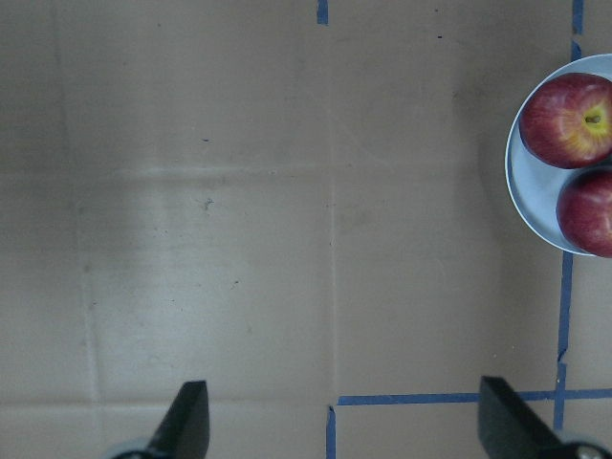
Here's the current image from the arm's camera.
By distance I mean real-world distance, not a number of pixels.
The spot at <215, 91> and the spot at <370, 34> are 0.15 m apart.
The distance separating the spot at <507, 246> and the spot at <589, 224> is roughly 0.08 m.
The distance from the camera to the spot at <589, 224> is 0.38 m.
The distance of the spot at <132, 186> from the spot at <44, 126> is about 0.10 m.
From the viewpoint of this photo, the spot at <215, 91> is 0.42 m away.
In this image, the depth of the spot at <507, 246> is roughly 0.44 m.
